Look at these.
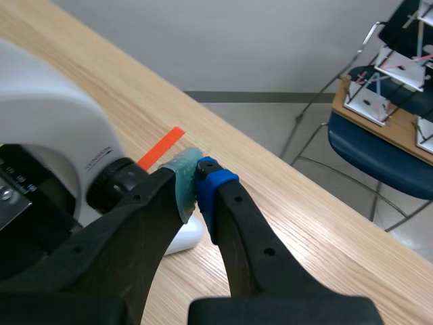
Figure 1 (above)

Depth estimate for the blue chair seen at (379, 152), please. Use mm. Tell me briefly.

The blue chair seen at (379, 152) sits about 902 millimeters away.

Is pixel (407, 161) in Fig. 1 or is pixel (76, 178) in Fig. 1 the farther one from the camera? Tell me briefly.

Pixel (407, 161) in Fig. 1 is further.

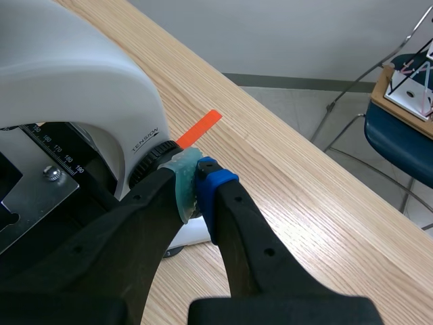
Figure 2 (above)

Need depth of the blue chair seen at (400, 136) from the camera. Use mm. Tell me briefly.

The blue chair seen at (400, 136) sits about 848 millimeters away.

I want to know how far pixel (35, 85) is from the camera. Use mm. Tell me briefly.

Somewhere near 96 millimeters.

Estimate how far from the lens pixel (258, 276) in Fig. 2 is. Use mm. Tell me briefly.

59 millimeters, roughly.

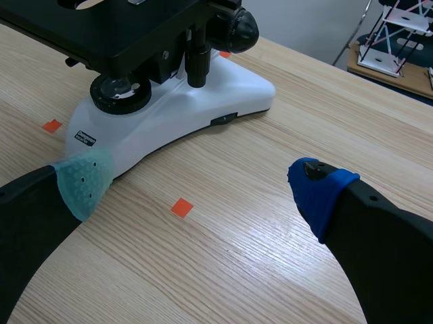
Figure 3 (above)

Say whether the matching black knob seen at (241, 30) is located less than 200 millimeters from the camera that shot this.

No

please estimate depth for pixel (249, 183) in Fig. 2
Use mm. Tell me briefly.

Roughly 373 millimeters from the viewpoint.

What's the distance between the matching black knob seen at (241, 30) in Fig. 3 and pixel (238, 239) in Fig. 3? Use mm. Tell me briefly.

It comes to 229 millimeters.

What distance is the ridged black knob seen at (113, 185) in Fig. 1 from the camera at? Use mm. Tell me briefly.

The depth is 219 millimeters.

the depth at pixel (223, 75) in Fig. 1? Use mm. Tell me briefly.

1269 millimeters or so.

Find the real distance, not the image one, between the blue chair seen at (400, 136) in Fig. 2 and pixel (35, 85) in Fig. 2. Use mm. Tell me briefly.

approx 994 millimeters

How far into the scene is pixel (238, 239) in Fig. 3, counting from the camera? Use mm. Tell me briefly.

It's roughly 294 millimeters from the lens.

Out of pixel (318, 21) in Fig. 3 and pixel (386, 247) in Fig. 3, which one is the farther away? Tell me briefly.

pixel (318, 21) in Fig. 3

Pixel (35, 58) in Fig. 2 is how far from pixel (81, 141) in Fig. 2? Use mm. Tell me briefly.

About 85 millimeters, straight-line.

